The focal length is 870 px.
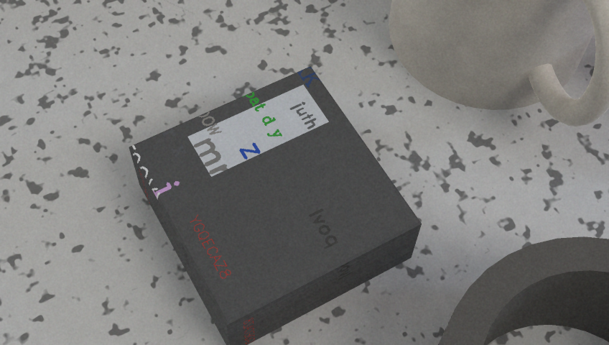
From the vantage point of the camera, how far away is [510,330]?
309mm

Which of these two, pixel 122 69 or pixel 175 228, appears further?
pixel 122 69

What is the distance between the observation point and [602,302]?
0.289 meters

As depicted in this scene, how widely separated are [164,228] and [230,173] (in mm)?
38

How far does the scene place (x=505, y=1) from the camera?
0.994ft

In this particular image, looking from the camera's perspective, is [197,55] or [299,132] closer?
[299,132]

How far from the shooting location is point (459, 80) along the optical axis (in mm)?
347

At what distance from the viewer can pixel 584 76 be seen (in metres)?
0.368

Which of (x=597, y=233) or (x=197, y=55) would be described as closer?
(x=597, y=233)

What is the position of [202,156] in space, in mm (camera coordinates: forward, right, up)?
(310, -36, 6)

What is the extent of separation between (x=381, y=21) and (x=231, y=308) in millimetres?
159

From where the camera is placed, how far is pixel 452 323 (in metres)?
0.261

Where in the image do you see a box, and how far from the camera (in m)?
(273,205), 0.300 m

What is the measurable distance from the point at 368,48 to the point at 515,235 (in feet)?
0.337

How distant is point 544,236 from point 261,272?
11.4cm

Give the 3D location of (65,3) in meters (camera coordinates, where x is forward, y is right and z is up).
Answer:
(0.381, -0.105, 0.074)

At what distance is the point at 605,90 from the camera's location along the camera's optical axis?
0.291m

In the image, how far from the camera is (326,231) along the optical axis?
0.970 ft
